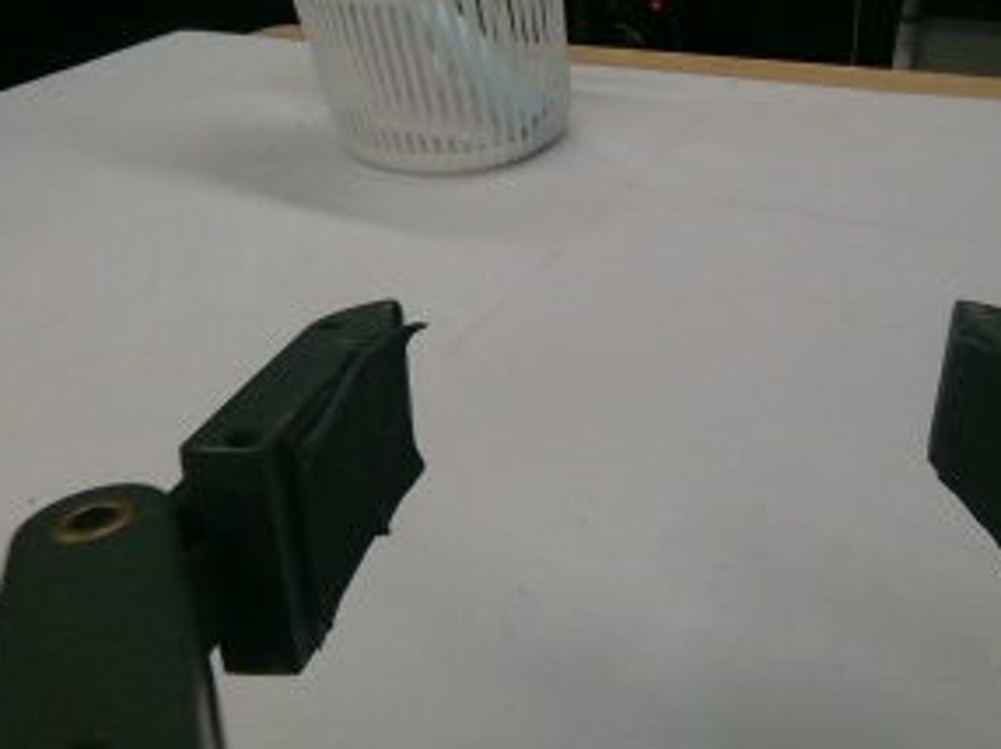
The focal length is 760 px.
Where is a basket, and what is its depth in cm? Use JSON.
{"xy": [435, 36], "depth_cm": 31.7}
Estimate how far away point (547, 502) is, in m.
0.196
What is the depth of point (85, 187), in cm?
38.8
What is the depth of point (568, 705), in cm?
15.3
